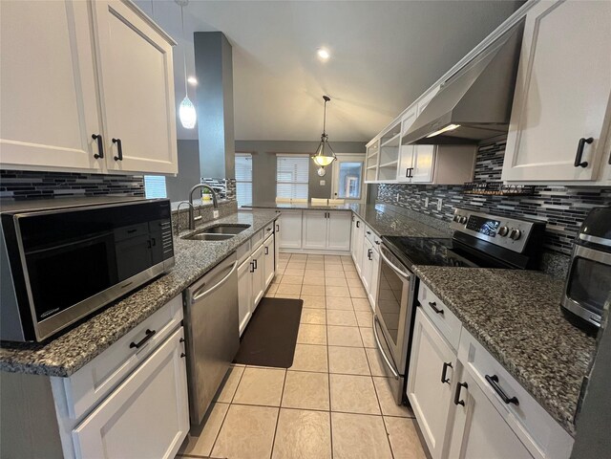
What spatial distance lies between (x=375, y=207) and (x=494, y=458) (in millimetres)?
4563

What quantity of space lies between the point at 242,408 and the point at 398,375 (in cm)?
97

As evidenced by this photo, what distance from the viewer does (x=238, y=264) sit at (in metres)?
1.85

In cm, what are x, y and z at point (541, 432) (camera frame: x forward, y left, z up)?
(60, -57, -49)

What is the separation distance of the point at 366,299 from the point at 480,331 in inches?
88.2

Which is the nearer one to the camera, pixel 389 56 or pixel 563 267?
pixel 563 267

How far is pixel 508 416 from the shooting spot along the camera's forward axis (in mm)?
702

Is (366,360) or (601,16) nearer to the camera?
(601,16)

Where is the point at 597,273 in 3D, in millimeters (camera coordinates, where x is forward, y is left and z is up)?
(764, -892, -133)

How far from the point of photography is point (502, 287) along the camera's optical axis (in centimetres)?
108

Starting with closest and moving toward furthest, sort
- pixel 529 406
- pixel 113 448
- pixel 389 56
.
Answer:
pixel 529 406
pixel 113 448
pixel 389 56

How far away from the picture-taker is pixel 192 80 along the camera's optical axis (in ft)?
13.8

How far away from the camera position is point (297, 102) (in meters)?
4.62

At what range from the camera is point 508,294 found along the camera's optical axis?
1.02 meters

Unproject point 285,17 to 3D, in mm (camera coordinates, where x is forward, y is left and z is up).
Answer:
(2496, 196, 2114)

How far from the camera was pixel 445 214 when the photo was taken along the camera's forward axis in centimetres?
254

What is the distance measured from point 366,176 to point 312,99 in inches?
74.0

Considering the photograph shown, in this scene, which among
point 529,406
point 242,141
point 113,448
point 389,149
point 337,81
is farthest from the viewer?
point 242,141

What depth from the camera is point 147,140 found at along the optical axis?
1.25m

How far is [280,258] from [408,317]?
3112 mm

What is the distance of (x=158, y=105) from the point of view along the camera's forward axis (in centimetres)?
132

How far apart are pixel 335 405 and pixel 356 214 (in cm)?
271
